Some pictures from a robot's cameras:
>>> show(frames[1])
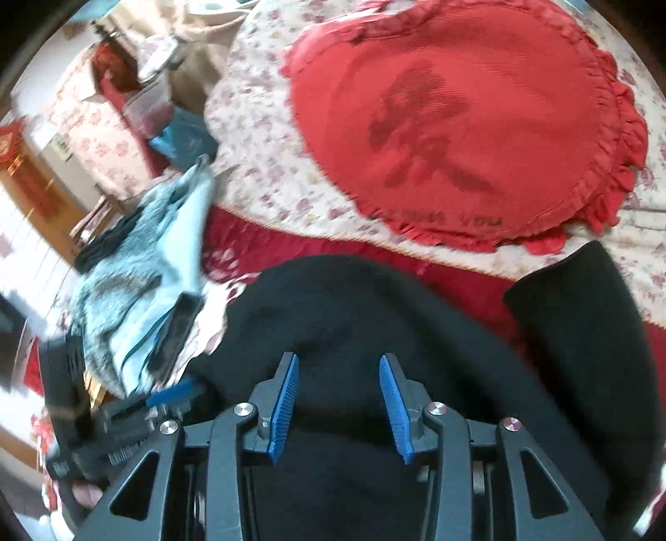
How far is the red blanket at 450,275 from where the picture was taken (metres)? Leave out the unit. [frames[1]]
0.210

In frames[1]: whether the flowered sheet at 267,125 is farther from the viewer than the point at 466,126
yes

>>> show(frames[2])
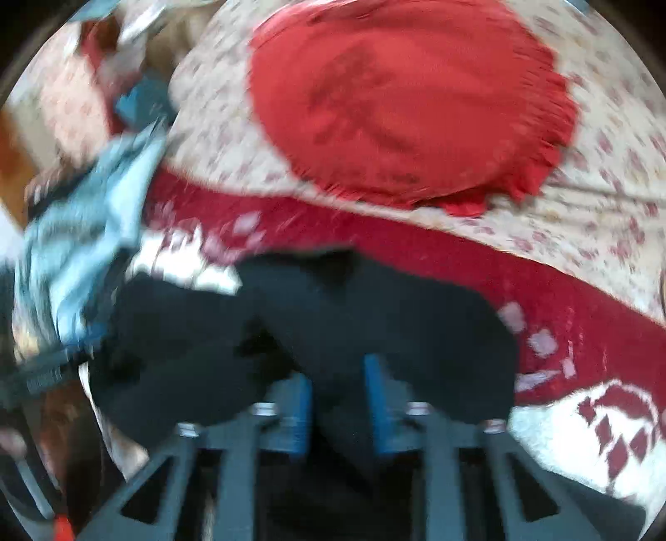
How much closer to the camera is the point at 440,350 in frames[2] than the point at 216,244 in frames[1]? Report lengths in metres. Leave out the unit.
0.323

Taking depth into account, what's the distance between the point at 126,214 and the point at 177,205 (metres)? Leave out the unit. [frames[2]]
0.108

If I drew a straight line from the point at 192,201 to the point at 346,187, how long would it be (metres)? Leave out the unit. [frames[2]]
0.264

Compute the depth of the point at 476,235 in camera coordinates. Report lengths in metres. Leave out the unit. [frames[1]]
0.239

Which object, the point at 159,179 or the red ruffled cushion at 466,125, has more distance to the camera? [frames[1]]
point at 159,179

